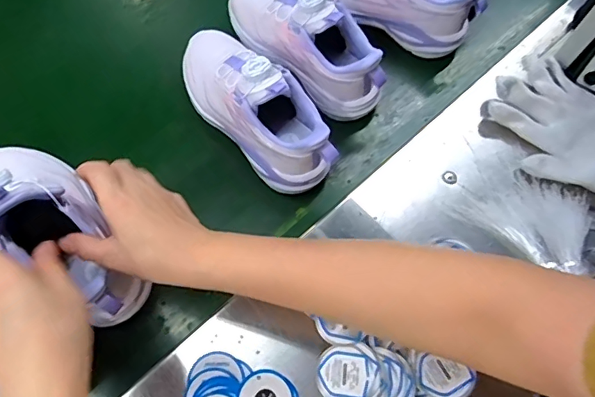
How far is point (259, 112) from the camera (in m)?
0.461
